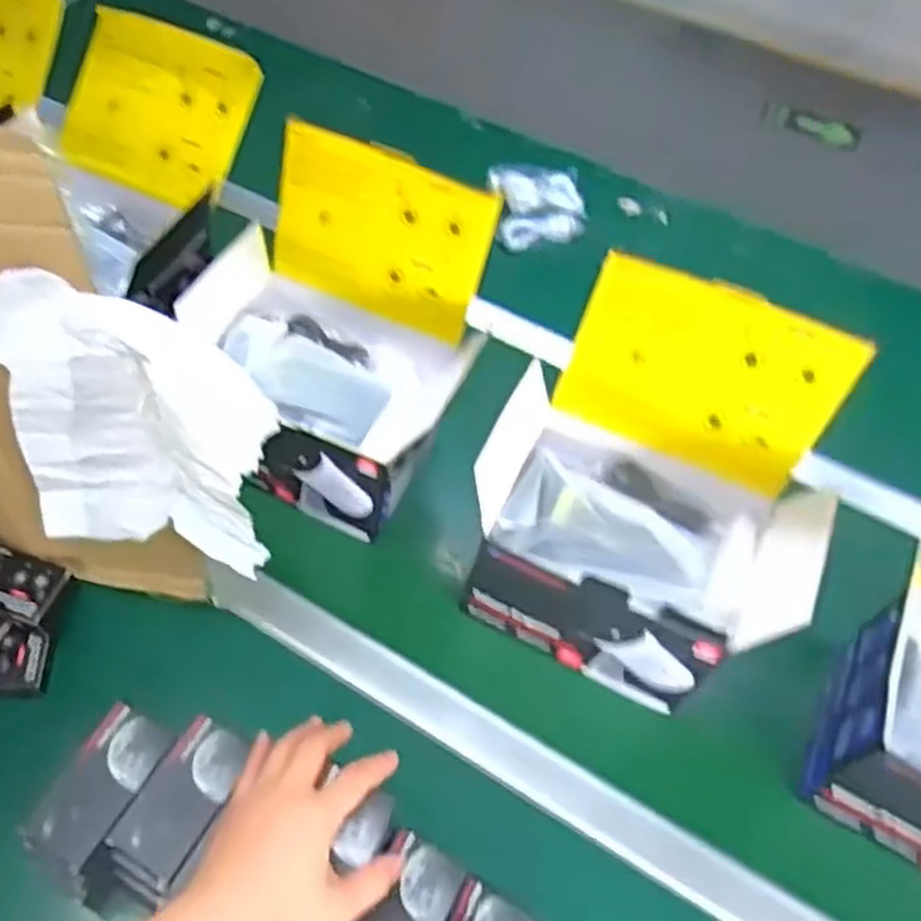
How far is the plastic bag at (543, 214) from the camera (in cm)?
110.0
